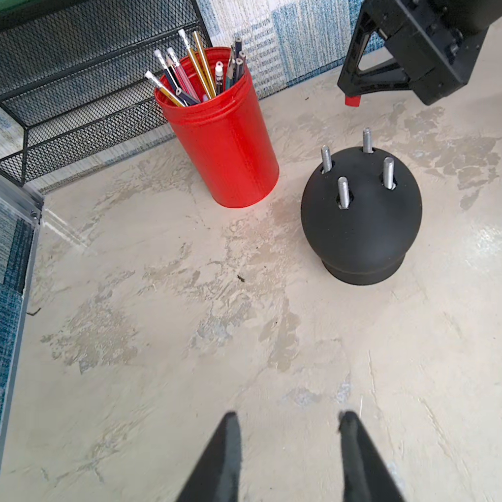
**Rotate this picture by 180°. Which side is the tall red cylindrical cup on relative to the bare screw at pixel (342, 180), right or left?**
Right

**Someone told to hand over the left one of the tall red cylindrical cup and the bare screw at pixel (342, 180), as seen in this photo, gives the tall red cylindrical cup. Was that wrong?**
No

